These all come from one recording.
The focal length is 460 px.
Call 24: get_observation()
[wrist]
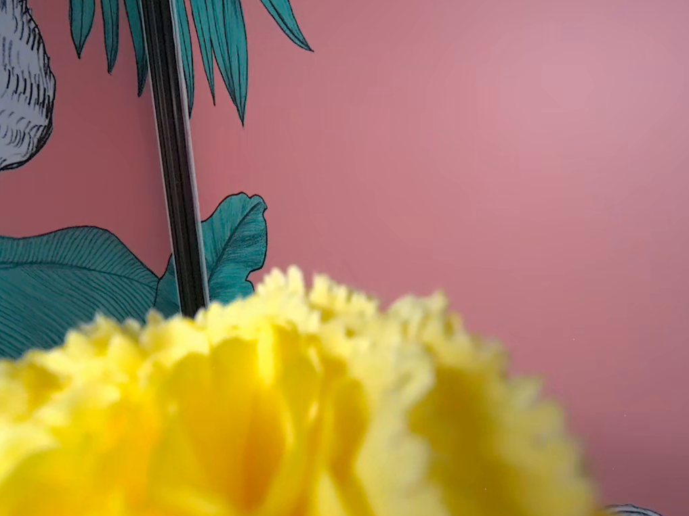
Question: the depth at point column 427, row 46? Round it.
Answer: roughly 0.47 m

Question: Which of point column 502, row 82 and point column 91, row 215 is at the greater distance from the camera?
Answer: point column 91, row 215

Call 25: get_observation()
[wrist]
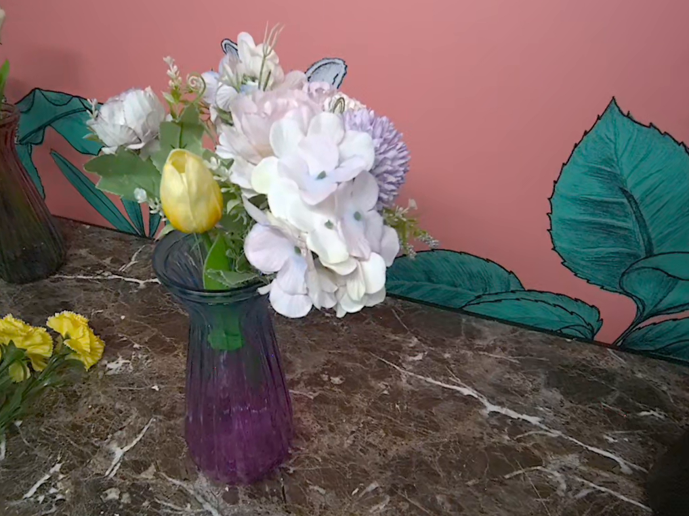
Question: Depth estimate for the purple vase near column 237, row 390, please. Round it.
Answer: roughly 0.35 m

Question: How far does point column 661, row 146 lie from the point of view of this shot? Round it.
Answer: roughly 0.54 m

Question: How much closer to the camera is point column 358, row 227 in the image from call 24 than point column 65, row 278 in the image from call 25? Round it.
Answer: 0.09 m

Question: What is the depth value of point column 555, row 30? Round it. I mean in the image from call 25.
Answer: roughly 0.51 m

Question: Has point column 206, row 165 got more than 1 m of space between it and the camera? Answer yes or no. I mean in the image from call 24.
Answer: no

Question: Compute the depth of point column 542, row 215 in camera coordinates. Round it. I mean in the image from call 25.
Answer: roughly 0.60 m

